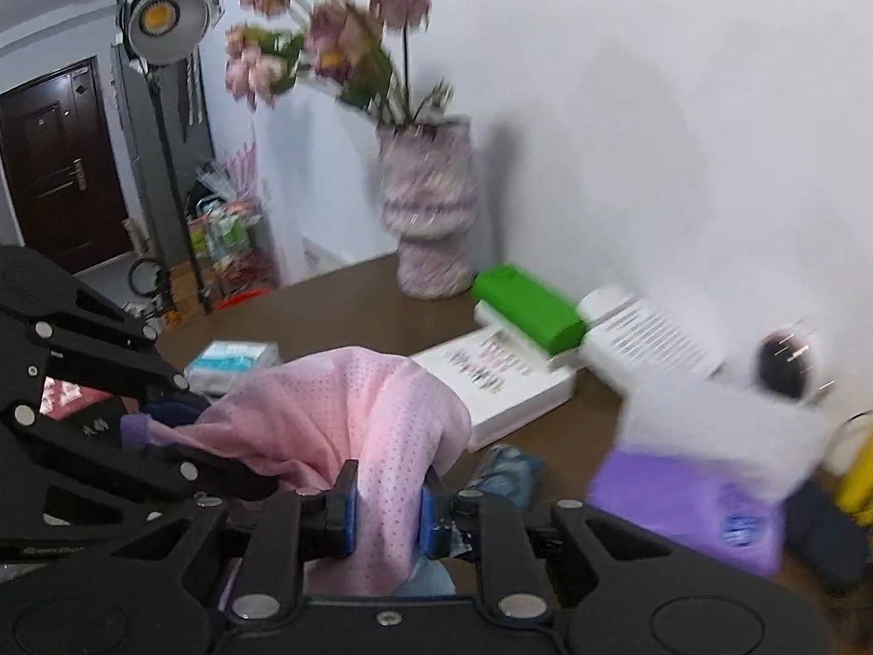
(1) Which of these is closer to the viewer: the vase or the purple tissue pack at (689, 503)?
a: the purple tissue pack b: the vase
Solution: a
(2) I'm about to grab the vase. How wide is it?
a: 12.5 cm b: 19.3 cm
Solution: a
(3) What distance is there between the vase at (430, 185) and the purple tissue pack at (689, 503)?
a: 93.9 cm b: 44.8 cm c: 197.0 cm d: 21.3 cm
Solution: b
